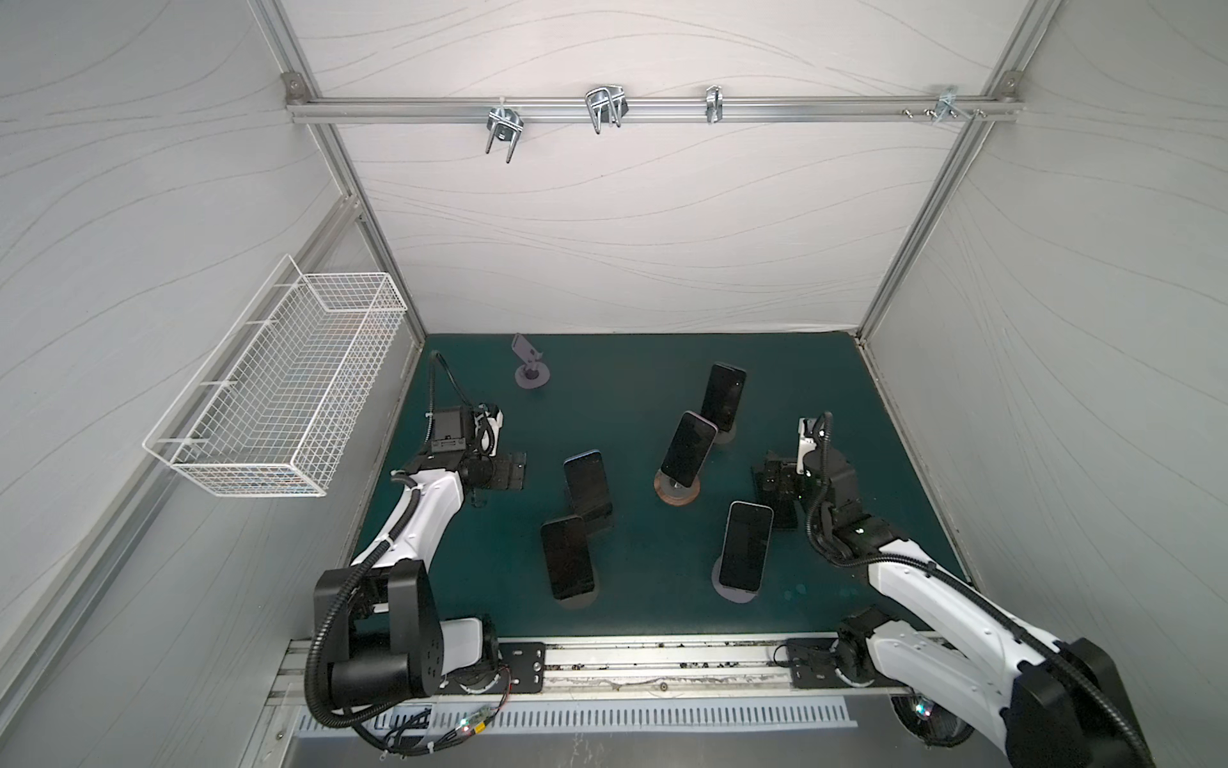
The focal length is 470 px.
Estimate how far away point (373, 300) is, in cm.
72.9
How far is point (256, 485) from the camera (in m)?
0.584
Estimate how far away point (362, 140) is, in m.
0.892
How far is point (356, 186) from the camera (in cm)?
93.8
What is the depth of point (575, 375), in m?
1.142
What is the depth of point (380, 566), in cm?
44.2
